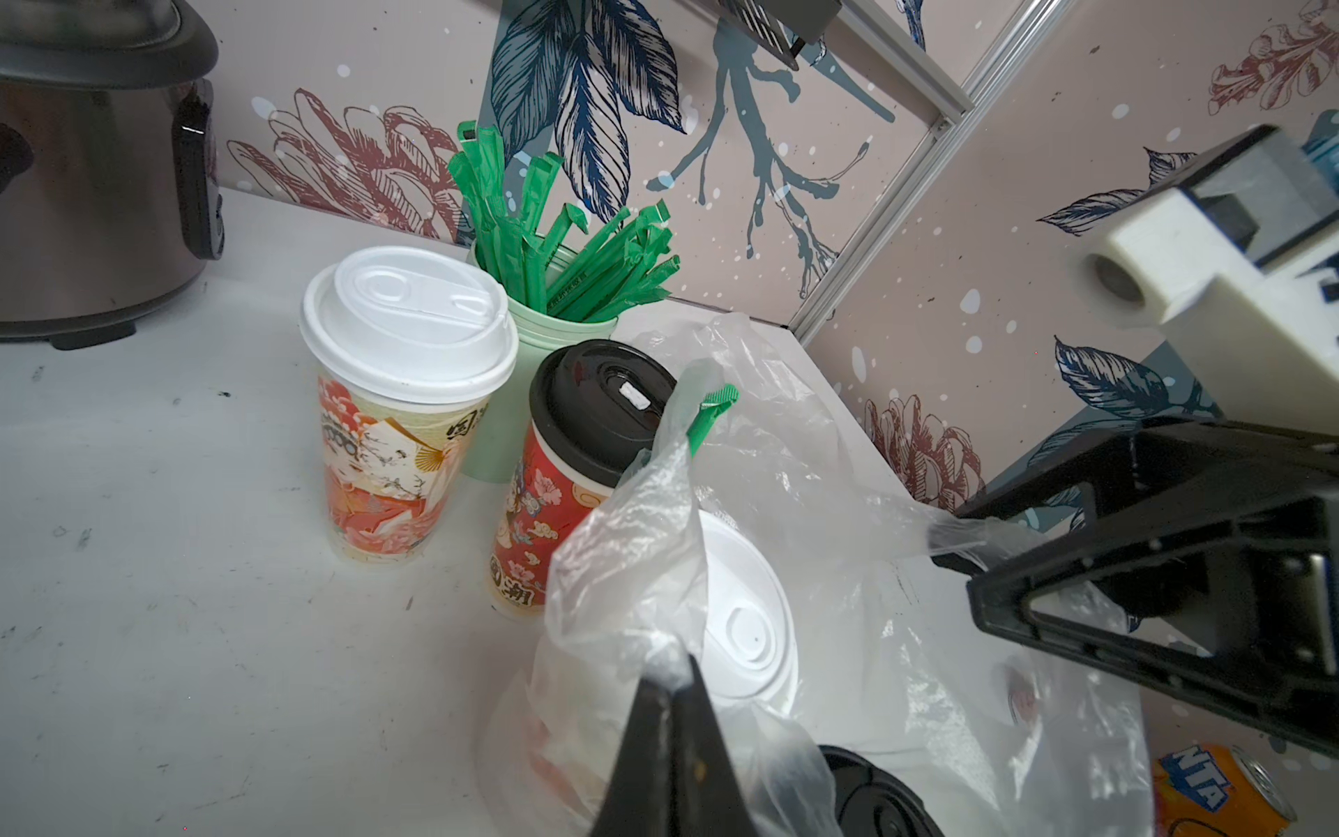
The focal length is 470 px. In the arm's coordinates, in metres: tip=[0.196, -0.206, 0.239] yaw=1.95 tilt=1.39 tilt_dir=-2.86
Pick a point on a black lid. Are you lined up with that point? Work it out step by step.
Black lid: pixel (593, 425)
Spot straight below the gripper: below the picture
Offset right in the picture ≈ -0.011 m
Offset up in the picture ≈ 0.118 m
Picture right, in the arm's axes = (cos(yaw), sin(yaw)) = (cos(1.95), sin(1.95)) = (-0.370, 0.929)
Picture up, in the arm's axes = (-sin(yaw), cos(yaw)) = (-0.929, -0.370)
Move = offset right * picture right + offset up * picture up = -0.011 * (-0.370, 0.929) + 0.118 * (-0.929, -0.370) = (-0.106, -0.054) m
New position = tip + move = (0.196, -0.206) + (-0.106, -0.054) = (0.090, -0.260) m
Length of the move = sqrt((-0.106)^2 + (-0.054)^2) = 0.119 m
Lined up (within 0.02 m)? 0.119 >= 0.02, so no
